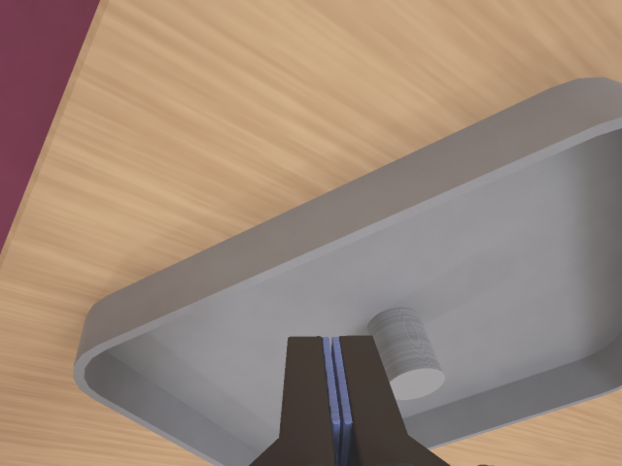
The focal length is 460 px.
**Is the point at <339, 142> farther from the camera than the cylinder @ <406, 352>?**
Nope

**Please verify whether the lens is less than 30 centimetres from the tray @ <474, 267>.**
Yep

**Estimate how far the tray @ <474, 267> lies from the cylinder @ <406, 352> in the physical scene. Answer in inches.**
Approx. 1.9 inches

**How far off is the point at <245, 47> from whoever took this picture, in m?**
Approx. 0.129 metres

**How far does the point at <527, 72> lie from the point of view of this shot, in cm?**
Approx. 15.0 centimetres

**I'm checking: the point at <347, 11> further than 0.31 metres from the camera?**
Nope

